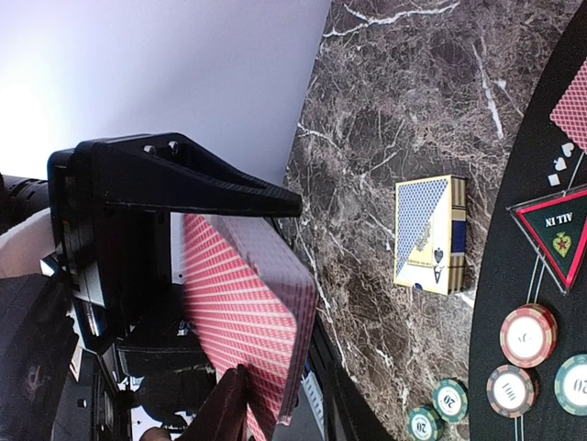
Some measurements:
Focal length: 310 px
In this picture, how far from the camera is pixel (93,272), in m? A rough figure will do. 0.11
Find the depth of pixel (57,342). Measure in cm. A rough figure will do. 8
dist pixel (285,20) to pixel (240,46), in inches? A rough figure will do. 3
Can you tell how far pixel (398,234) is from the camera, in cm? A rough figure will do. 26
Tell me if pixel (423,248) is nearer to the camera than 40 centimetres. Yes.
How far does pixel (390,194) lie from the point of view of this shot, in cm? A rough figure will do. 31
